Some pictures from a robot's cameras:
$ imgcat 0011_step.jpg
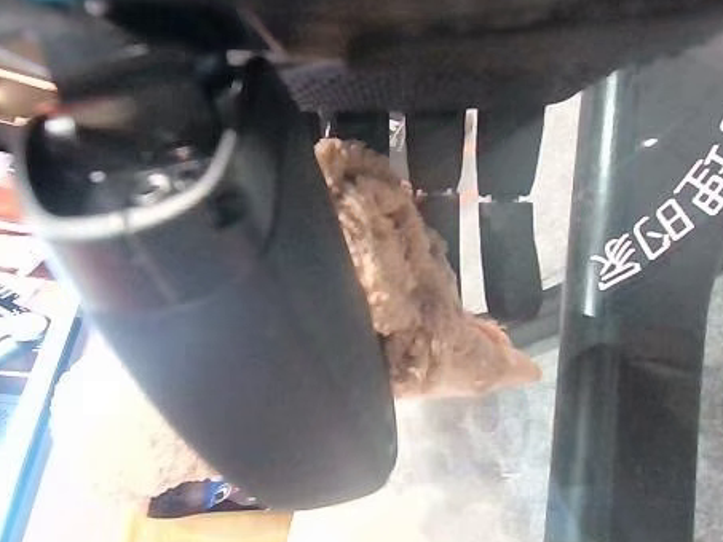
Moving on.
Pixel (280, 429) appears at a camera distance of 2.9 in.
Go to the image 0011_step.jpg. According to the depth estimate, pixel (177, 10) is 1.9 in from the camera.
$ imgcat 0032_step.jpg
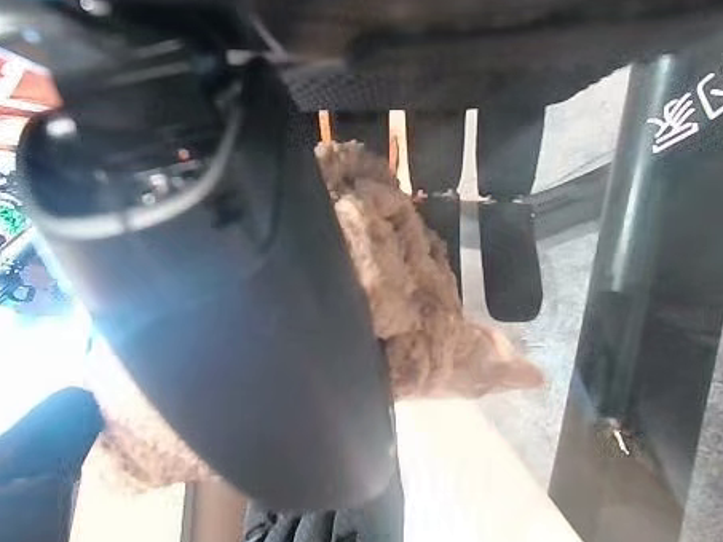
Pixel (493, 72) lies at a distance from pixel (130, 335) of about 2.2 in.
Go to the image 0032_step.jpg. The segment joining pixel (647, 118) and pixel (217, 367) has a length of 10.4 in.
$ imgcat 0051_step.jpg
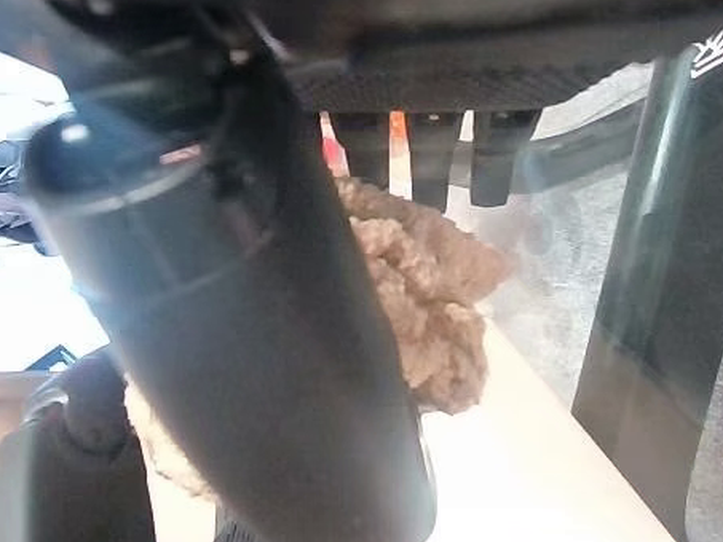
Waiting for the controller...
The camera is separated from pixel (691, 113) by 9.5 in.
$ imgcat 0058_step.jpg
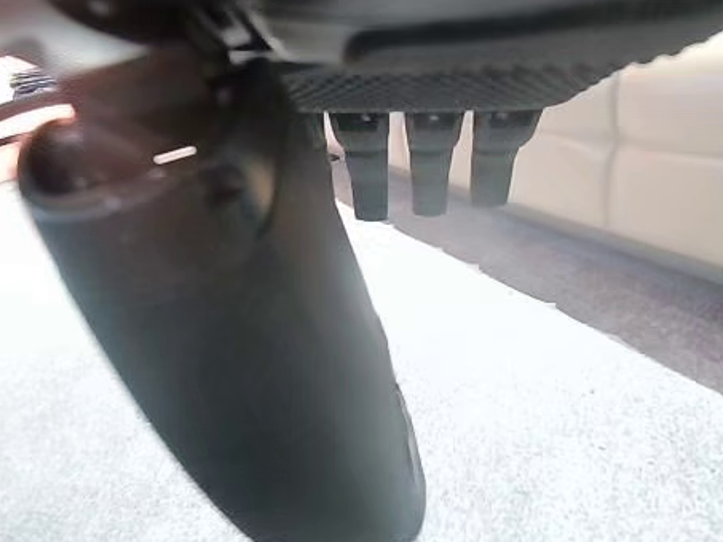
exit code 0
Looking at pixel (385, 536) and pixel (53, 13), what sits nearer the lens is pixel (53, 13).
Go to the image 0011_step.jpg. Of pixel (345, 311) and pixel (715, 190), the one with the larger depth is pixel (715, 190).
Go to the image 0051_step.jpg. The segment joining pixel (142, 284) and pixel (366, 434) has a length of 1.6 in.
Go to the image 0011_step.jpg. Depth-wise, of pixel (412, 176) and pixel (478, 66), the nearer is pixel (478, 66).
